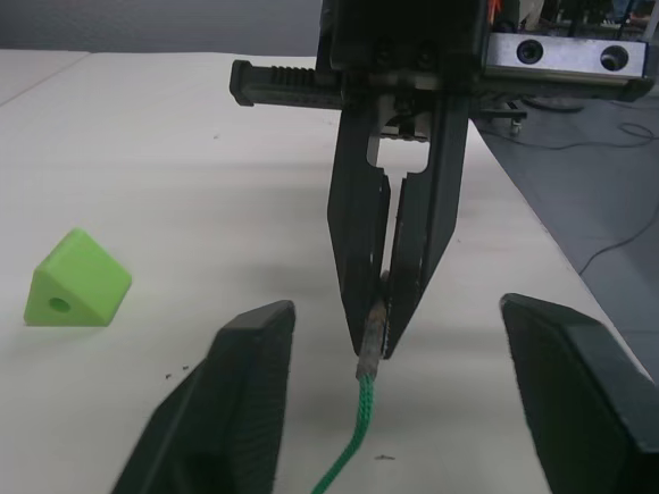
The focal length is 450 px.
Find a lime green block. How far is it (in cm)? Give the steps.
Location: (75, 282)
Edge pixels: (45, 327), (109, 254)
Size in pixels = √((109 − 45)² + (327 − 254)²) = 97 px
Real size ≈ 3.6 cm
Distance from the camera = focal length × real size ÷ size in pixels = 450 × 3.6 ÷ 97 = 16.7 cm
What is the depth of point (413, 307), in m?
0.114
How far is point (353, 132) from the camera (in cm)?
12.4
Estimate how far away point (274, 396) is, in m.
0.078
